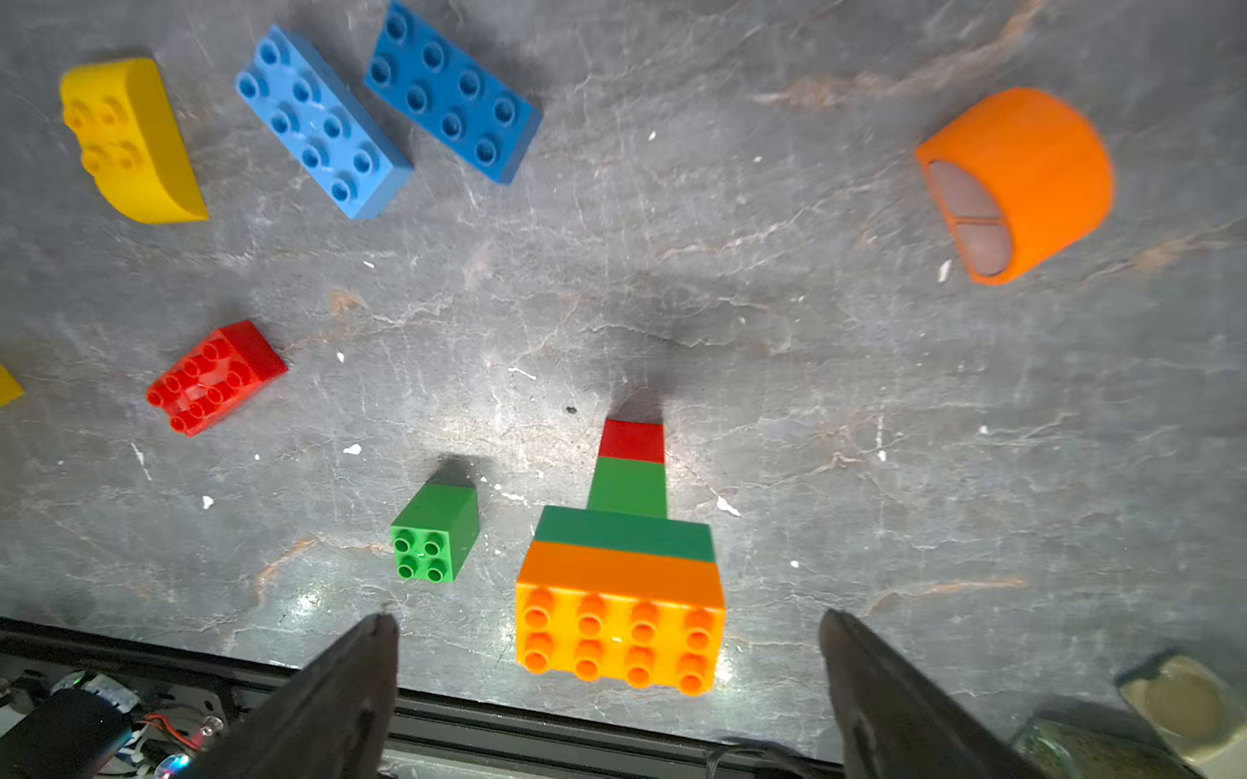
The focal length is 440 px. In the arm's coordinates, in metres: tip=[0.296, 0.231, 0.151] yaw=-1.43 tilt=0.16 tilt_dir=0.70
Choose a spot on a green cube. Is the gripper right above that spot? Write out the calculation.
Green cube: at (630, 485)
Where the gripper would land: (637, 396)
Error right in the image ~ 0.000 m
Error up in the image ~ -0.016 m
Image right, in the arm's axes = (cos(yaw), sin(yaw)) = (cos(-1.43), sin(-1.43)) = (0.140, -0.990)
Image up, in the arm's axes = (-sin(yaw), cos(yaw)) = (0.990, 0.140)
Move = error right * image right + error up * image up = 0.000 * (0.140, -0.990) + (-0.016) * (0.990, 0.140) = (-0.016, -0.002) m
Target = tip + move = (0.296, 0.231) + (-0.016, -0.002) = (0.280, 0.229) m
Length of the move = sqrt((-0.016)**2 + (-0.002)**2) = 0.016 m
Lined up (within 0.02 m)? 0.016 < 0.02, so yes
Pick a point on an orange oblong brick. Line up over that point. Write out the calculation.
Orange oblong brick: at (1015, 166)
Where the gripper would land: (637, 396)
Error right in the image ~ 0.131 m
Error up in the image ~ 0.100 m
Image right, in the arm's axes = (cos(yaw), sin(yaw)) = (cos(-1.43), sin(-1.43)) = (0.140, -0.990)
Image up, in the arm's axes = (-sin(yaw), cos(yaw)) = (0.990, 0.140)
Move = error right * image right + error up * image up = 0.131 * (0.140, -0.990) + 0.100 * (0.990, 0.140) = (0.117, -0.116) m
Target = tip + move = (0.296, 0.231) + (0.117, -0.116) = (0.413, 0.115) m
Length of the move = sqrt(0.117**2 + (-0.116)**2) = 0.165 m
Lined up to begin with (within 0.02 m)? 0.165 >= 0.02, so no
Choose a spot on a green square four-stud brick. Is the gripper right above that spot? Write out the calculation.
Green square four-stud brick: at (435, 531)
Where the gripper would land: (637, 396)
Error right in the image ~ -0.101 m
Error up in the image ~ -0.060 m
Image right, in the arm's axes = (cos(yaw), sin(yaw)) = (cos(-1.43), sin(-1.43)) = (0.140, -0.990)
Image up, in the arm's axes = (-sin(yaw), cos(yaw)) = (0.990, 0.140)
Move = error right * image right + error up * image up = -0.101 * (0.140, -0.990) + (-0.060) * (0.990, 0.140) = (-0.074, 0.092) m
Target = tip + move = (0.296, 0.231) + (-0.074, 0.092) = (0.222, 0.323) m
Length of the move = sqrt((-0.074)**2 + 0.092**2) = 0.118 m
Lined up (within 0.02 m)? 0.118 >= 0.02, so no
